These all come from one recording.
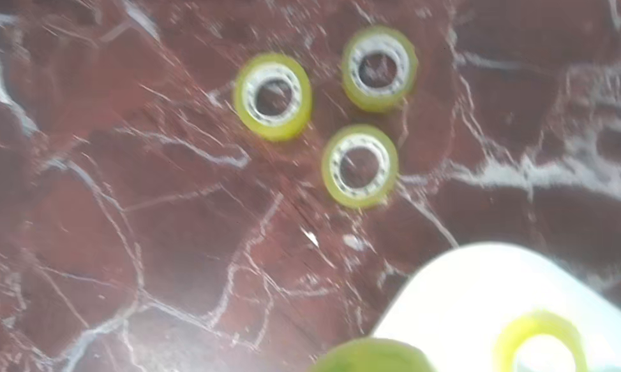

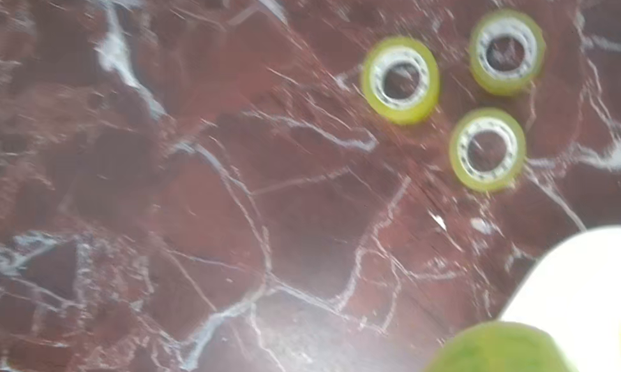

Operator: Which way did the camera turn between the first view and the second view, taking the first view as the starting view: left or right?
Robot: Left
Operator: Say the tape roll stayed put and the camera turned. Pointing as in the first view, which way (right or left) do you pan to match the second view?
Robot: Left
